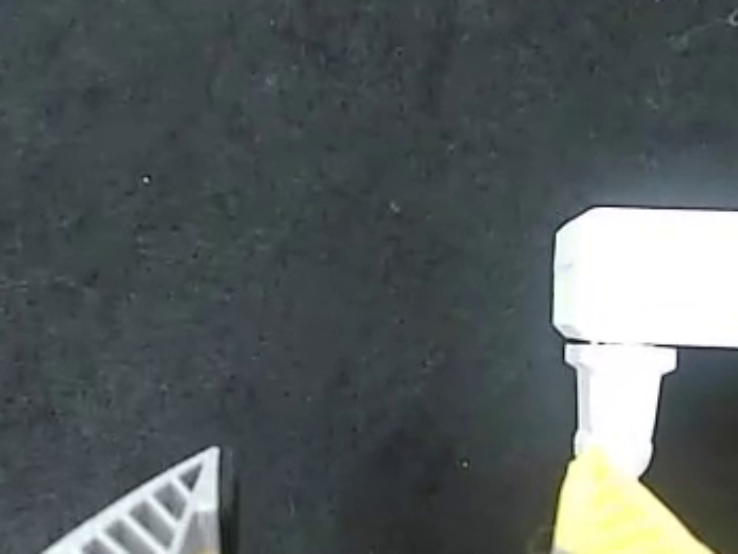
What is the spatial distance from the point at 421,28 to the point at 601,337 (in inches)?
2.71

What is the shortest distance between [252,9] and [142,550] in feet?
0.360

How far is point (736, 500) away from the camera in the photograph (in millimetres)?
174

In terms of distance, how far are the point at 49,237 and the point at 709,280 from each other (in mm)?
110

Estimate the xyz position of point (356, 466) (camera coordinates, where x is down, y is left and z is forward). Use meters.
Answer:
(0.033, 0.002, 0.168)

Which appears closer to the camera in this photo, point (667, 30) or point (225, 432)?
point (225, 432)

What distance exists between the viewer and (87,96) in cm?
17.5

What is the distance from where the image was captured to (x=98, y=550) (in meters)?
0.105

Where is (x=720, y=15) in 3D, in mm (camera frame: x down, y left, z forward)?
(-48, -65, 190)

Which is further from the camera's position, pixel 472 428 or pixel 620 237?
pixel 472 428

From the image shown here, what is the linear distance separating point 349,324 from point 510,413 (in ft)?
0.106

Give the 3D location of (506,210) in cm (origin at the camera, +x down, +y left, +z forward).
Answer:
(-1.2, -2.5, 17.9)

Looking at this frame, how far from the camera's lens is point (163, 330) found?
169 mm

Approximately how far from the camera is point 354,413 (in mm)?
169

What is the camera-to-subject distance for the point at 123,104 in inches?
6.90

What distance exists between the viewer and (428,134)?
0.590 ft

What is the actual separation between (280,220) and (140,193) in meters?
0.026

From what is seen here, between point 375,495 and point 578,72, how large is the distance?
0.086m

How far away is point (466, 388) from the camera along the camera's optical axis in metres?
0.172

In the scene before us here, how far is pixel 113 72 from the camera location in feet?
0.578
